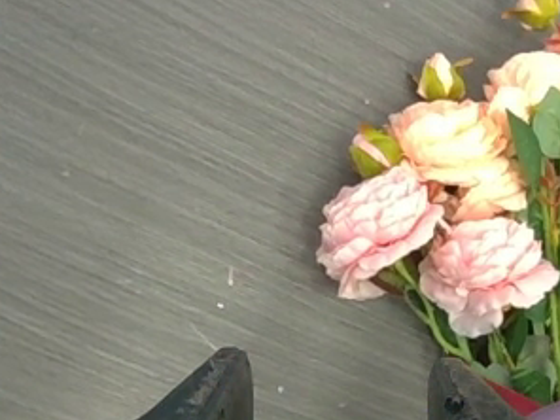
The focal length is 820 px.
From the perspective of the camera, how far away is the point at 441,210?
440 millimetres

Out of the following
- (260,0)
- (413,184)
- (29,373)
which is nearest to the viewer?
(29,373)

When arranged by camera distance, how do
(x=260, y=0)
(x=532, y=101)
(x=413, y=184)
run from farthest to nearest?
1. (x=260, y=0)
2. (x=532, y=101)
3. (x=413, y=184)

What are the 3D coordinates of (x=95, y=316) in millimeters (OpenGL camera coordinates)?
(-92, -55, -420)

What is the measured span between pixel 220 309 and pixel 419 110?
0.158 metres

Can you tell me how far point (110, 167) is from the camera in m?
0.446

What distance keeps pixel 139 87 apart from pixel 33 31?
0.201 feet

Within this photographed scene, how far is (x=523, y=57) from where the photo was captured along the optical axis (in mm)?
481

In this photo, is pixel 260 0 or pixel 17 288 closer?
pixel 17 288

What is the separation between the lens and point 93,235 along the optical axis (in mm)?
432

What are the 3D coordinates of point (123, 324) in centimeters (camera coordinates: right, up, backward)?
(-7.9, -5.9, -42.3)

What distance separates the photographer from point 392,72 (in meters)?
0.524

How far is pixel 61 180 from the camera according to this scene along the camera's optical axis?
435 mm

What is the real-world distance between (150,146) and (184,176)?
2.4 centimetres

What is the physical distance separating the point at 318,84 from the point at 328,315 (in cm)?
14.2

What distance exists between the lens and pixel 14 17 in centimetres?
45.3

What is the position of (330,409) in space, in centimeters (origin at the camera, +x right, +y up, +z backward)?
(2.8, -11.0, -44.5)

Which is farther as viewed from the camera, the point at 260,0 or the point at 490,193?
the point at 260,0

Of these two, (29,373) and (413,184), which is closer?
(29,373)

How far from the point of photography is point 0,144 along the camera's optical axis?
431 millimetres

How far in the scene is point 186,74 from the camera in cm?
47.6

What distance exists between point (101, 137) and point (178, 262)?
0.257 feet
